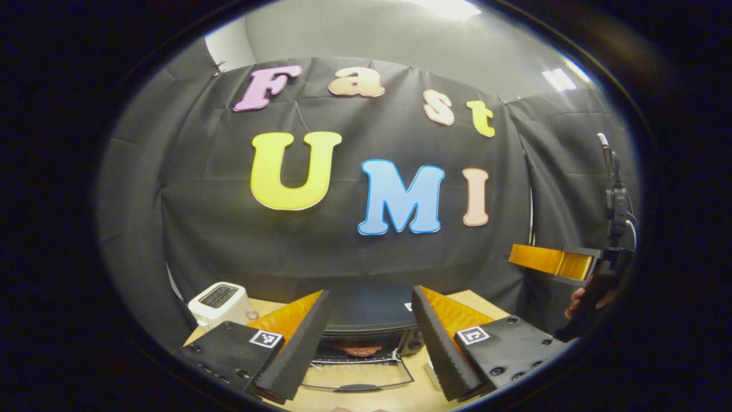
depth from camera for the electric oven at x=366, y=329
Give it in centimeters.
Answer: Its depth is about 32.2 cm.
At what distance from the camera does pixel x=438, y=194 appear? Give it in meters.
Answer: Somewhere near 0.722 m.
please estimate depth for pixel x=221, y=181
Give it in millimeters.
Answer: Roughly 556 mm from the viewpoint.
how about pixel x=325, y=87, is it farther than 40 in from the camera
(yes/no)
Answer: no
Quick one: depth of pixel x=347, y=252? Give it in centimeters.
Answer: I'd say 66.3 cm.
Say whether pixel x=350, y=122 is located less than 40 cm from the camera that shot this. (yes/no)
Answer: no
